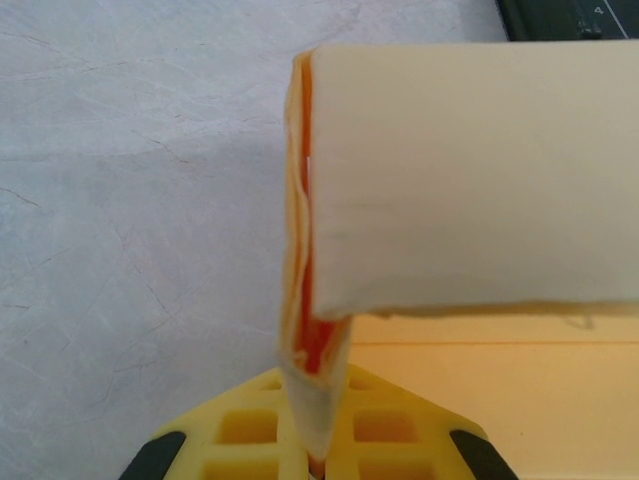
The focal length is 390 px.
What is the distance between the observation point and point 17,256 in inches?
5.83

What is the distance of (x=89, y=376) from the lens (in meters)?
0.126

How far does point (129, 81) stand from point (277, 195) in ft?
0.358

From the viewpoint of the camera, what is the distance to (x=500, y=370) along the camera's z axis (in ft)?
0.410

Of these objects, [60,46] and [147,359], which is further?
[60,46]

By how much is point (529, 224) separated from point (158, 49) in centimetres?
22.5

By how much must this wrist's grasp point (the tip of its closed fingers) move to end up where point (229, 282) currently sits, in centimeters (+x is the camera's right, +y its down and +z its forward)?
(-3.2, -2.0, 5.0)

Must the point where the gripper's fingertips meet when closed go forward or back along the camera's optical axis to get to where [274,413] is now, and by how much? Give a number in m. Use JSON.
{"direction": "back", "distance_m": 0.023}

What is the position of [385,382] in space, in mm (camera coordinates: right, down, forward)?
(15, 29, 81)

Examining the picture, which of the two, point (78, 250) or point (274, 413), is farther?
point (78, 250)

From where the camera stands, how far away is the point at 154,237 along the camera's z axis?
0.153m

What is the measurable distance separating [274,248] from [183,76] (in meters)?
0.116

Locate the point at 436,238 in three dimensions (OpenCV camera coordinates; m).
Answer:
(0.016, 0.000, 0.051)

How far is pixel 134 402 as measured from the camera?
122 millimetres

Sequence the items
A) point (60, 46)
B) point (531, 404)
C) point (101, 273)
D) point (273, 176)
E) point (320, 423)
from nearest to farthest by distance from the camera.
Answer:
point (320, 423)
point (531, 404)
point (101, 273)
point (273, 176)
point (60, 46)

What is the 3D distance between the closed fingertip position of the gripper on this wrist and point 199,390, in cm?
5.0

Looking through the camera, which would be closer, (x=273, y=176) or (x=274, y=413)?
(x=274, y=413)

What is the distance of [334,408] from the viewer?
2.65 inches

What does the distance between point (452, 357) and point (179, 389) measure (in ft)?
0.289

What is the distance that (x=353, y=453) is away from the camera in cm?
5.6

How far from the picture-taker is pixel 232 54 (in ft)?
0.698

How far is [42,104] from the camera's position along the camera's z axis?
192 millimetres

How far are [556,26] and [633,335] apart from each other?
0.136 metres

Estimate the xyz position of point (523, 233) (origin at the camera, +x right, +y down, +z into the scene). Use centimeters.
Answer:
(2.7, -0.1, 5.1)

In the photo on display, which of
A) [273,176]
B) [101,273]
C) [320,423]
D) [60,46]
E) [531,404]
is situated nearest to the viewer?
[320,423]

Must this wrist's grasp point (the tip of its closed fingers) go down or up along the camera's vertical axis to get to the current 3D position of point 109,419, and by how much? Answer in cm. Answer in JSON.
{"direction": "down", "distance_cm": 1.9}
